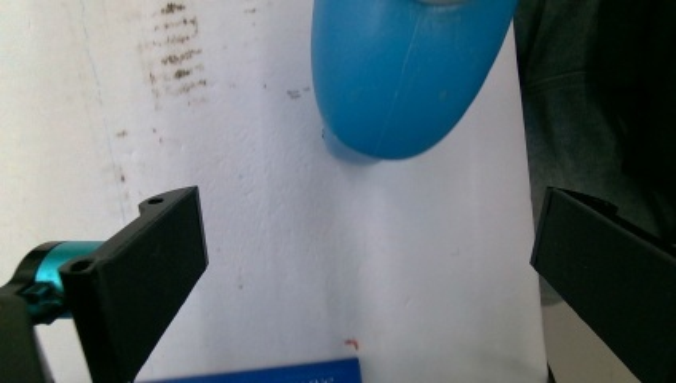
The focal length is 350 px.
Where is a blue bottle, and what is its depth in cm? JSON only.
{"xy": [404, 51], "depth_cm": 8.1}
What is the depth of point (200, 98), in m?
0.245
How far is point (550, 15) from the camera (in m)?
0.325
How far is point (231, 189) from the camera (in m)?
0.250
